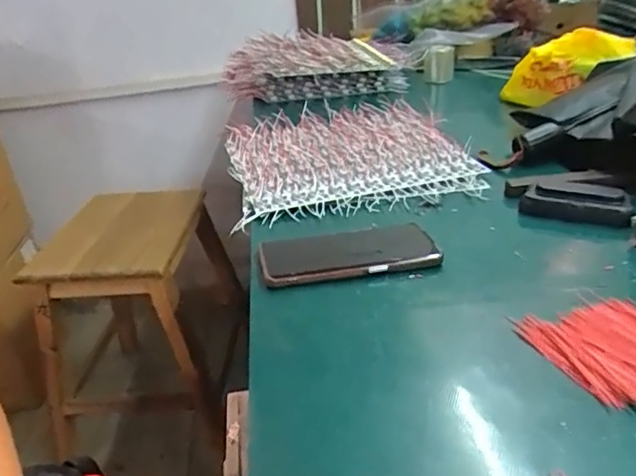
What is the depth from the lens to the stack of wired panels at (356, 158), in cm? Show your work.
Edge pixels: (242, 206), (490, 170)
Real size across the view ~ 34.4 cm
Size in pixels = sqrt((490 - 242)**2 + (206 - 170)**2) = 251 px
Focal length ~ 550 px
Depth = focal length * real size / size in pixels = 550 * 34.4 / 251 = 75.4 cm
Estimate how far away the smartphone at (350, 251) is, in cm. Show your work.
Edge pixels: (259, 266), (435, 243)
Real size across the view ~ 16.7 cm
Size in pixels = sqrt((435 - 259)**2 + (266 - 243)**2) = 177 px
Depth = focal length * real size / size in pixels = 550 * 16.7 / 177 = 51.9 cm
